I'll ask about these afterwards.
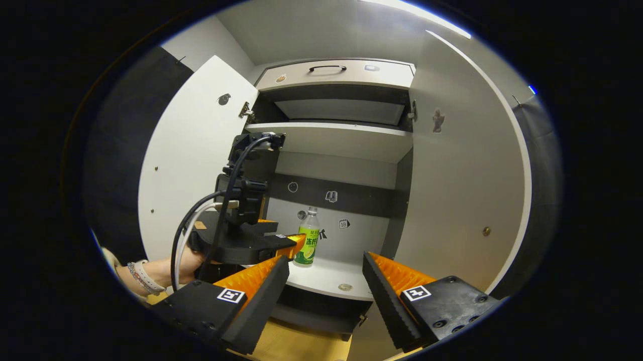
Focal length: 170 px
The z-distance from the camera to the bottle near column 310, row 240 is 42.3 centimeters.
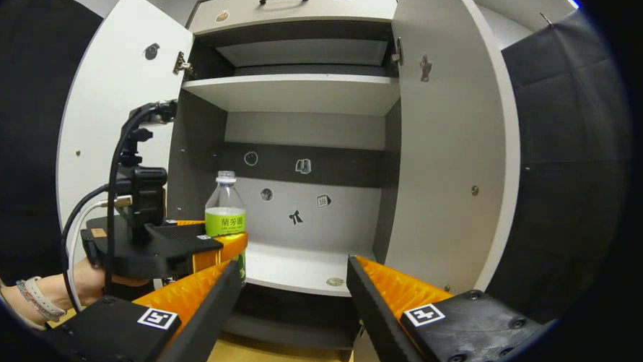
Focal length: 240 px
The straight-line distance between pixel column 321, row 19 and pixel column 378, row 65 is 28.6 centimeters.
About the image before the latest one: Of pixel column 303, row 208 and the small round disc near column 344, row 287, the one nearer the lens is the small round disc near column 344, row 287.
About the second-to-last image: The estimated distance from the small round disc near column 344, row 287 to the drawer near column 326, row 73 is 68.4 centimeters.
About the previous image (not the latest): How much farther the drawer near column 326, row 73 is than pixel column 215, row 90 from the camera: 10.8 centimeters.
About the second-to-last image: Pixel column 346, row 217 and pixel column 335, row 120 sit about 44.7 centimeters from each other.
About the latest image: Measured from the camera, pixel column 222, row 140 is 63.3 centimeters away.
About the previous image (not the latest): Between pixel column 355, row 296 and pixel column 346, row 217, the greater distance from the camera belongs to pixel column 346, row 217.
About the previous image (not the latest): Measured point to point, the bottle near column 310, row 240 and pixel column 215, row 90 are 52.9 centimeters apart.
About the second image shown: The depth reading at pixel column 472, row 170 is 16.0 centimeters.
